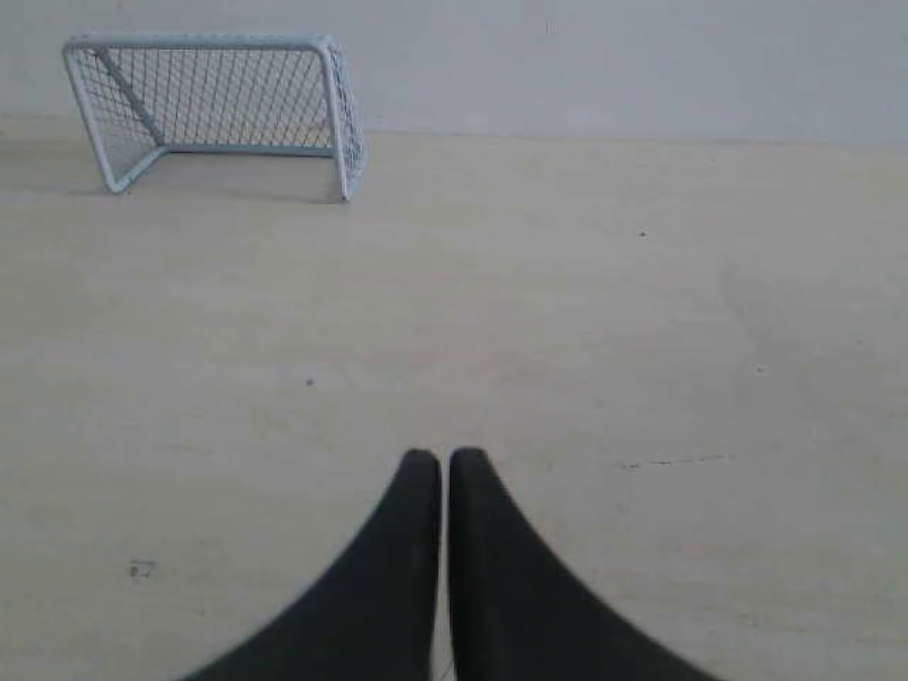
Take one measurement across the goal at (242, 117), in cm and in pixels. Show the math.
Actual span ≈ 21.7 cm
Edge pixels: (82, 116), (360, 119)
Span in pixels = √((360 - 82)² + (119 - 116)²) = 278 px
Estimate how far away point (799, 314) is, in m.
0.437
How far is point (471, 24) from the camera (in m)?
0.608
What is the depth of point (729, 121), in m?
0.638
